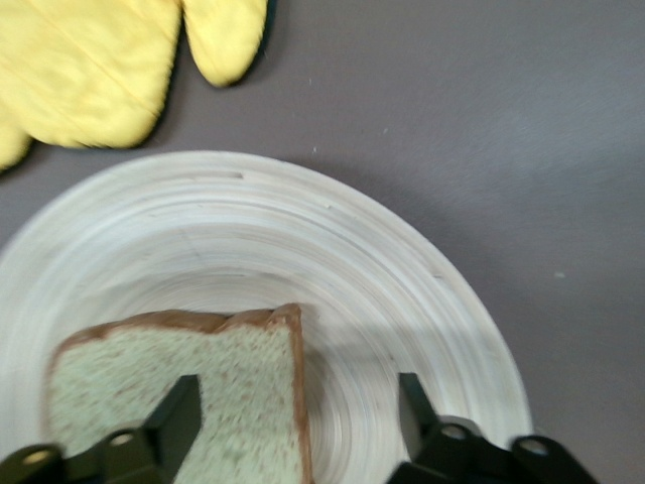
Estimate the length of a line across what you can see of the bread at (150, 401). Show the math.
Physical size ≈ 13.9 cm
Opposite edges: (46, 406), (302, 394)
Size in pixels = √((302 - 46)² + (406 - 394)²) = 256 px
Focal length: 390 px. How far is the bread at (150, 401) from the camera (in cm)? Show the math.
Distance from the camera = focal length · physical size / size in pixels = 390 · 13.9 / 256 = 21.2 cm
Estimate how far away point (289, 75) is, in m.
0.210
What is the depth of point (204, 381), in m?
0.196
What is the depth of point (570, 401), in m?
0.205
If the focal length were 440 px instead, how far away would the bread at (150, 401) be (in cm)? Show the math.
Distance from the camera = focal length · physical size / size in pixels = 440 · 13.9 / 256 = 23.9 cm
